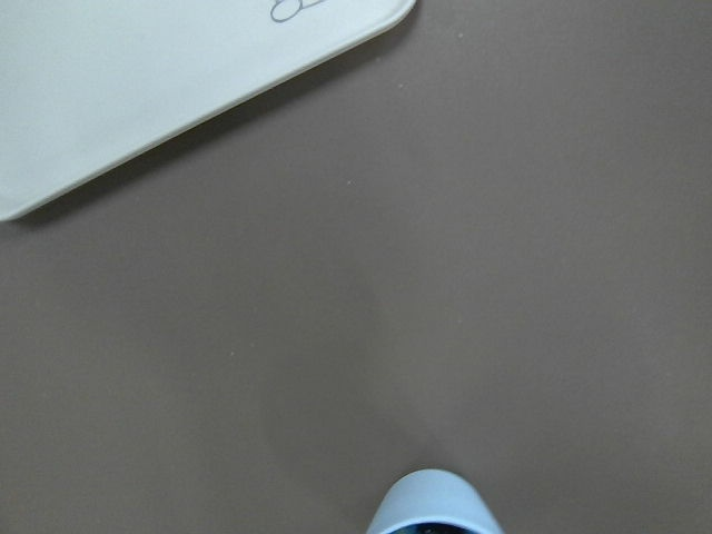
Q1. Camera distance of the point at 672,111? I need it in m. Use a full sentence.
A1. In camera coordinates, the point at 672,111 has a depth of 0.271 metres.

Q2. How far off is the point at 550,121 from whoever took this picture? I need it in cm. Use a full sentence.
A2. The distance between the lens and the point at 550,121 is 27.8 centimetres.

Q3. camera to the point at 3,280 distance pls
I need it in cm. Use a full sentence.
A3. The point at 3,280 is at a depth of 31.4 centimetres.

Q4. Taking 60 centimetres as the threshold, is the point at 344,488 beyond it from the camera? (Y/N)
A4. N.

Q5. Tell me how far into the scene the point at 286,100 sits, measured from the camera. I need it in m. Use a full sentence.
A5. From the lens, the point at 286,100 is about 0.296 metres away.

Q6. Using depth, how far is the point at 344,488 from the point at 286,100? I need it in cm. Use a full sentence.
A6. A straight line from the point at 344,488 to the point at 286,100 would be 22.2 centimetres long.

